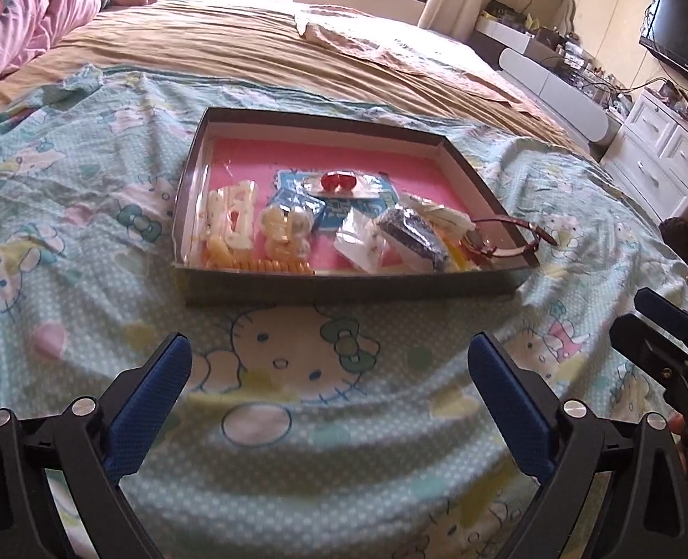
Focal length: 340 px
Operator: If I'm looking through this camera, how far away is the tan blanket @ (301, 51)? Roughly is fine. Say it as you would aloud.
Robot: Twenty-five inches
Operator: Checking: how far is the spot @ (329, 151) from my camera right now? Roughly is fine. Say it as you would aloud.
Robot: Fifteen inches
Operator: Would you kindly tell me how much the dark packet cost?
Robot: I'm sorry, but I can't tell its price from the photo.
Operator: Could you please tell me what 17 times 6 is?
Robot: It's 102.
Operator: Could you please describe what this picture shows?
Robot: An open gripper faces a shallow, pink-lined box of small accessories and clear packets, resting on a bed with a pale blue-green Hello Kitty cover.
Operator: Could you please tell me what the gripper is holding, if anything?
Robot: Nothing; it's empty.
